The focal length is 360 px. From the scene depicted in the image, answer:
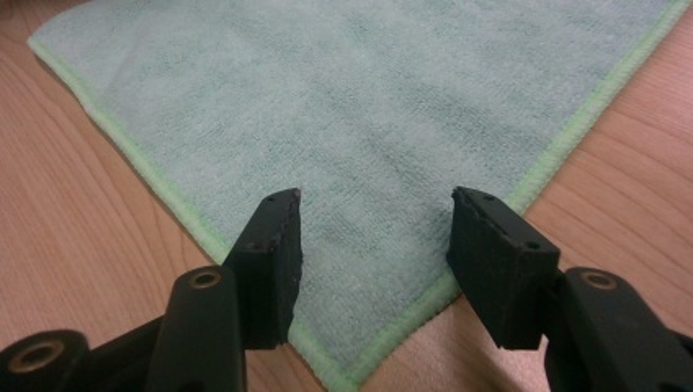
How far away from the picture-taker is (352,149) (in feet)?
0.396

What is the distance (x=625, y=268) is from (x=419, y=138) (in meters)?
0.071

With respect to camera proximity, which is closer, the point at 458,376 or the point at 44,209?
the point at 458,376

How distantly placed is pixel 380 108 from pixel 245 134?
51 mm

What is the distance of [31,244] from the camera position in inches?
5.08

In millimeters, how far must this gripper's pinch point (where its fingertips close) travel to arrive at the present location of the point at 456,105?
52

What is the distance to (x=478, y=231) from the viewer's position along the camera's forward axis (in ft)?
0.260

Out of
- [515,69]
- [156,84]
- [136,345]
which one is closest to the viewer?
[136,345]

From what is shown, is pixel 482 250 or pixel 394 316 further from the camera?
pixel 394 316

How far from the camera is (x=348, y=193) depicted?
0.357ft

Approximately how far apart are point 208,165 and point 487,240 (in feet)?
0.325

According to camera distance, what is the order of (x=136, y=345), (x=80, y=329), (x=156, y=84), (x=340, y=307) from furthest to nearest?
1. (x=156, y=84)
2. (x=80, y=329)
3. (x=340, y=307)
4. (x=136, y=345)

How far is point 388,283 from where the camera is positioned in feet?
0.303

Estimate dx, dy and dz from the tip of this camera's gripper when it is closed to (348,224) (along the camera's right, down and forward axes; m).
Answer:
(-0.008, 0.002, -0.011)

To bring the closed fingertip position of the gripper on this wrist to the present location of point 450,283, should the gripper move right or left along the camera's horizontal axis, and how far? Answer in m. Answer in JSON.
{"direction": "right", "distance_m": 0.021}

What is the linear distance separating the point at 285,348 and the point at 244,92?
0.105 meters

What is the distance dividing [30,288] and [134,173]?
51 mm

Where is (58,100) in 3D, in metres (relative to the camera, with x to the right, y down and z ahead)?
(-0.140, -0.046, 0.171)

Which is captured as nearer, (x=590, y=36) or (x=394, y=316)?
(x=394, y=316)

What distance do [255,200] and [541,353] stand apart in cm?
9.0

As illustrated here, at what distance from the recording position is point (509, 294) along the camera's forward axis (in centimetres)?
6.8

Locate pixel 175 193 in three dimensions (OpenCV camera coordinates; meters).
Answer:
(-0.064, -0.001, 0.133)

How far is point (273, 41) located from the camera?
0.553 ft

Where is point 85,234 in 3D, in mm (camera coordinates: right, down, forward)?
(-95, 14, 129)

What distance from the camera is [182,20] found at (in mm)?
186

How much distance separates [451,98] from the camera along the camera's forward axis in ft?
0.426

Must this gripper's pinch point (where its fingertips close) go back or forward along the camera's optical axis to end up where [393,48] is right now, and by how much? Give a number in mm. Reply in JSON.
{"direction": "forward", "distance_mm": 43}
